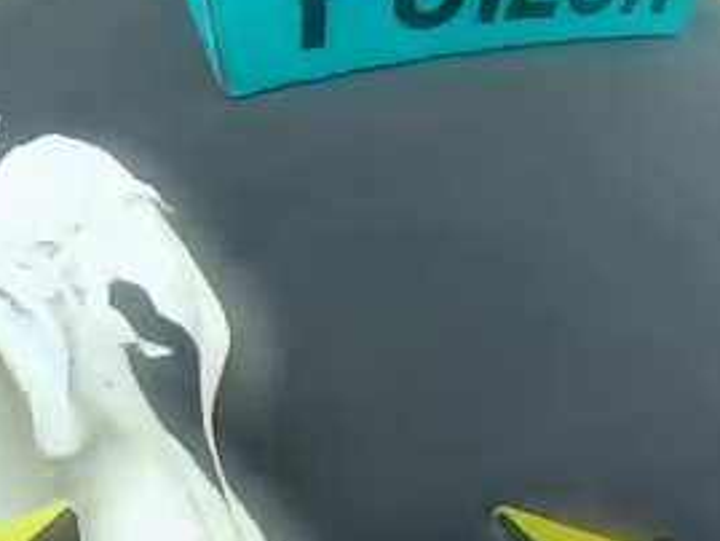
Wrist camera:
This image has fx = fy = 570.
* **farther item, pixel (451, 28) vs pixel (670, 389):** Pixel (451, 28).
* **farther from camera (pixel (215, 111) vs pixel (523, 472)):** Pixel (215, 111).
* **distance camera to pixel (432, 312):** 0.269 m.
